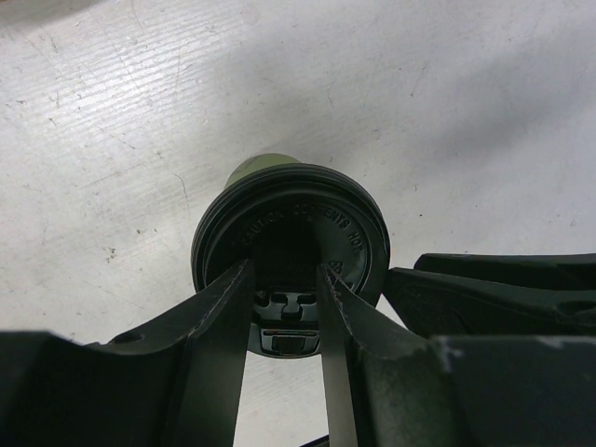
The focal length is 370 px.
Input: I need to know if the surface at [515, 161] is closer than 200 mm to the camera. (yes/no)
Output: No.
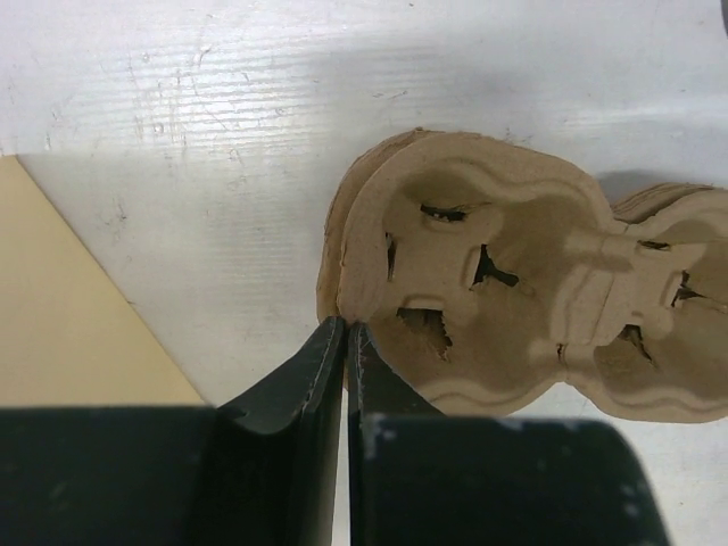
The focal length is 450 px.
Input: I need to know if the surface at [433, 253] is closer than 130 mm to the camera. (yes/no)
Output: No.
